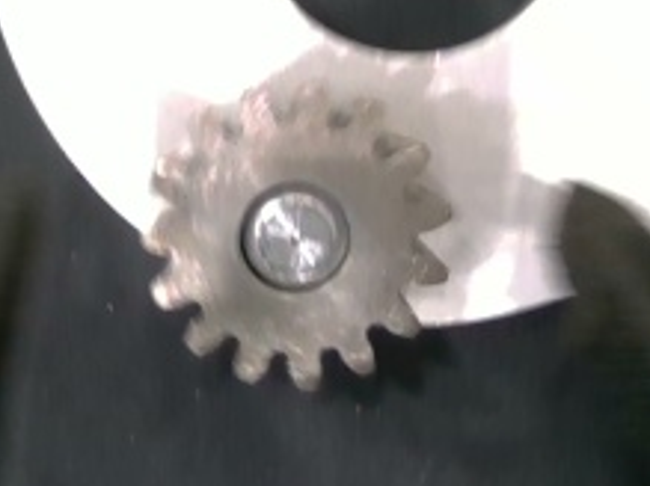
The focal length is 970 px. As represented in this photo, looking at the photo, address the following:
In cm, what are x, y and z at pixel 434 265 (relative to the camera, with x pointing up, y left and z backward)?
(-0.3, -1.4, -12.6)

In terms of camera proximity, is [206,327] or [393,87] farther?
[393,87]

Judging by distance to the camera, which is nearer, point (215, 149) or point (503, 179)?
point (215, 149)

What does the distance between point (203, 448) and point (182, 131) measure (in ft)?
0.190

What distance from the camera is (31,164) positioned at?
6.27 inches

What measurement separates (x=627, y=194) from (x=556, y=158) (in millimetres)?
13

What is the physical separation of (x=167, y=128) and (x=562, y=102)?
2.45 inches

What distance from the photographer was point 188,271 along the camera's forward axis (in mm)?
124

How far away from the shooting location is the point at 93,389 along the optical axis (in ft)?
0.551

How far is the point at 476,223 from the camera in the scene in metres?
0.158

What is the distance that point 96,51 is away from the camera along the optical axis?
149 mm

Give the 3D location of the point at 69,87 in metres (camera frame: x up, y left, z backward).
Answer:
(0.025, 0.041, -0.149)

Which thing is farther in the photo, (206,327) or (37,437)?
(37,437)

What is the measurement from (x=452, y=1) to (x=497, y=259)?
0.042m

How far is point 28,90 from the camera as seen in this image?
157 mm

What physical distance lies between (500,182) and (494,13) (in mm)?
28

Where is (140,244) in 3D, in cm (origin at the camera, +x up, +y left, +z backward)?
(0.0, 3.2, -16.3)

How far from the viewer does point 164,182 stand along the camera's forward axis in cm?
12.2

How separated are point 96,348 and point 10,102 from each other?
0.148ft

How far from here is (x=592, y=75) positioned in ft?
0.511

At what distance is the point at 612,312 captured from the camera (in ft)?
0.371
